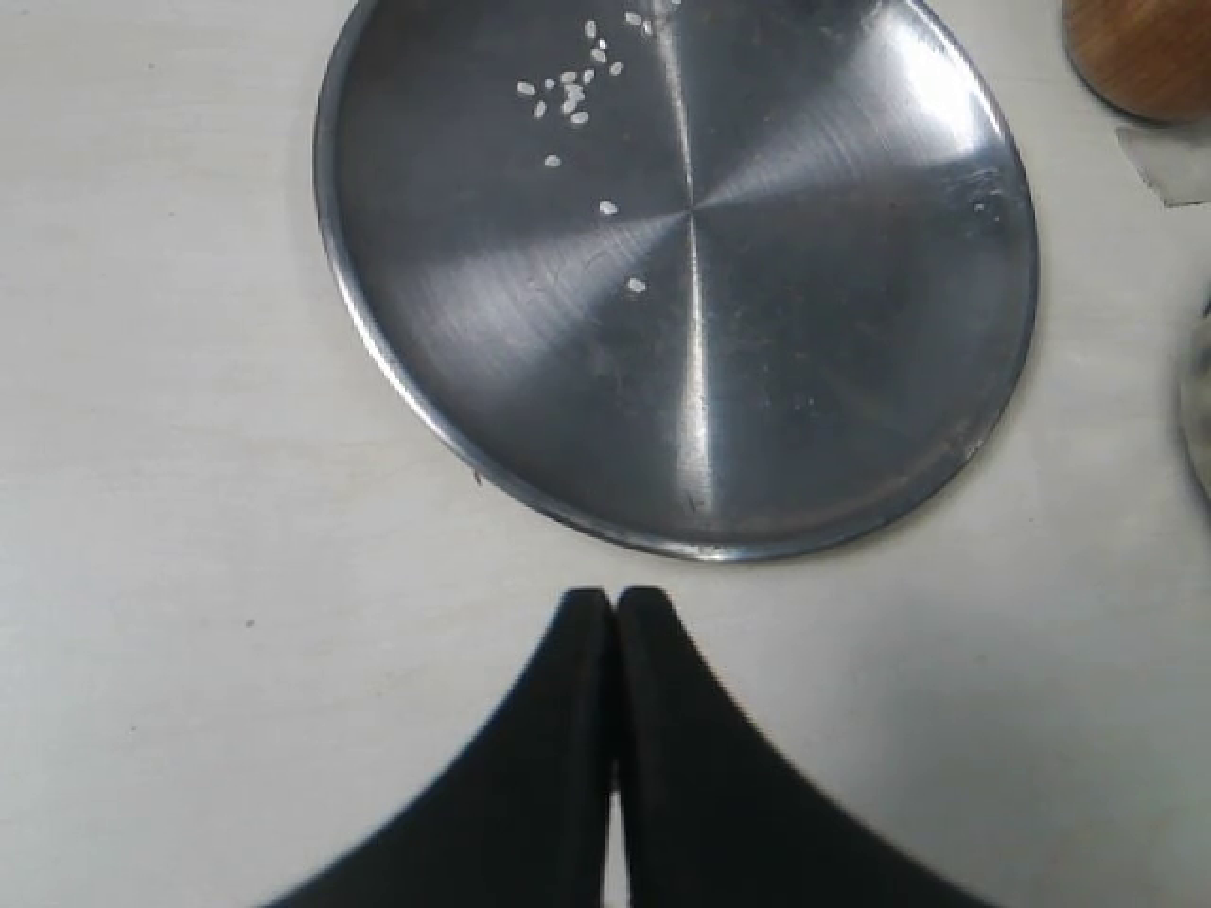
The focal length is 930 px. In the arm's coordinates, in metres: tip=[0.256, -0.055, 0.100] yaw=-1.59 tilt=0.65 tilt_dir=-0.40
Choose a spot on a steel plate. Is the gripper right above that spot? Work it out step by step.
Steel plate: at (833, 341)
Going straight down, the gripper lands at: (488, 651)
Error right in the image ≈ 0.093 m
Error up in the image ≈ 0.083 m
Image right, in the arm's axes = (cos(yaw), sin(yaw)) = (cos(-1.59), sin(-1.59)) = (-0.019, -1.000)
Image up, in the arm's axes = (-sin(yaw), cos(yaw)) = (1.000, -0.019)
Move = error right × image right + error up × image up = 0.093 × (-0.019, -1.000) + 0.083 × (1.000, -0.019) = (0.081, -0.095) m
Goal = tip + move = (0.256, -0.055) + (0.081, -0.095) = (0.337, -0.150) m
Length of the move = √(0.081² + (-0.095)²) = 0.125 m
Lined up (within 0.02 m)? 0.125 ≥ 0.02, so no
